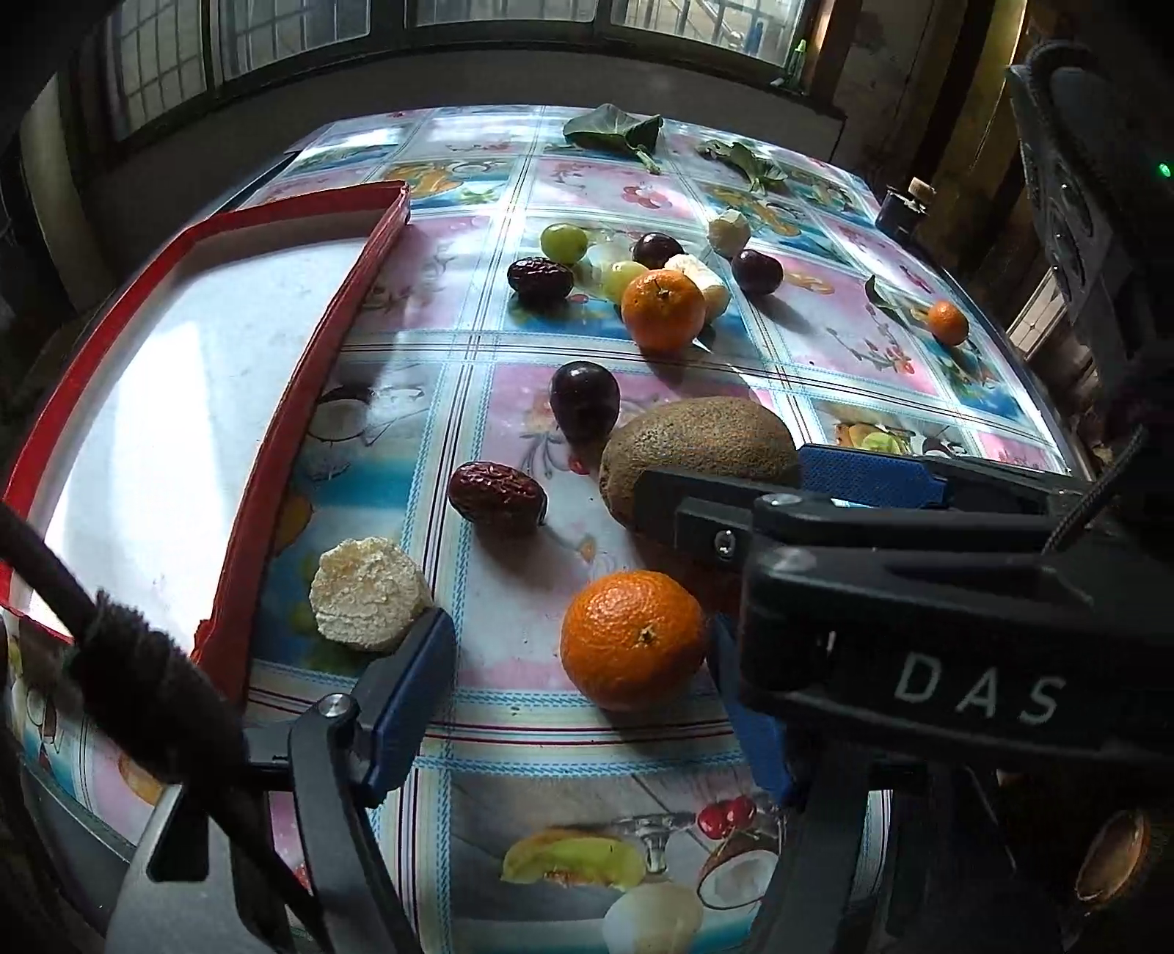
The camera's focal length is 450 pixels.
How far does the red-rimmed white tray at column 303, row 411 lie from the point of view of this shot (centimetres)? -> 13.9cm
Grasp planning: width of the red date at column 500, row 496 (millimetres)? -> 19mm
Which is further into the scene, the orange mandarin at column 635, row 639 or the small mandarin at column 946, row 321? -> The small mandarin
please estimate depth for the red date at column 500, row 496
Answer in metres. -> 0.125m
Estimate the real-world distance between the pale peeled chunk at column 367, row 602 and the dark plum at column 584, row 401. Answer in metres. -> 0.091m
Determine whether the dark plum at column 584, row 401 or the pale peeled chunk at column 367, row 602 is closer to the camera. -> The pale peeled chunk
